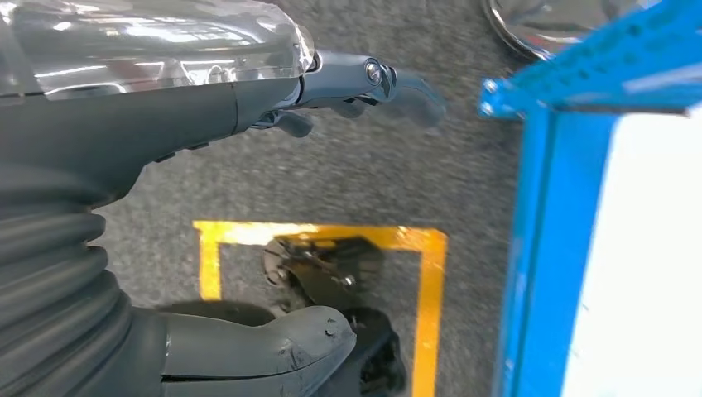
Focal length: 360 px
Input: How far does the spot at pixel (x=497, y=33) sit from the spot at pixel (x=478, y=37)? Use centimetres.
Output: 3 cm.
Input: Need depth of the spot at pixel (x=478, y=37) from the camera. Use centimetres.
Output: 66 cm.
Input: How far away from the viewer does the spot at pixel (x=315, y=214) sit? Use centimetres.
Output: 74 cm.
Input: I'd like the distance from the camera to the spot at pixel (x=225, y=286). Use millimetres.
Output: 776 mm.
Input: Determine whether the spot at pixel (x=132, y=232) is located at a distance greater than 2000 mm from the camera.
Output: Nope.
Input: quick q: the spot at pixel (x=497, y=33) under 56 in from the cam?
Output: Yep.
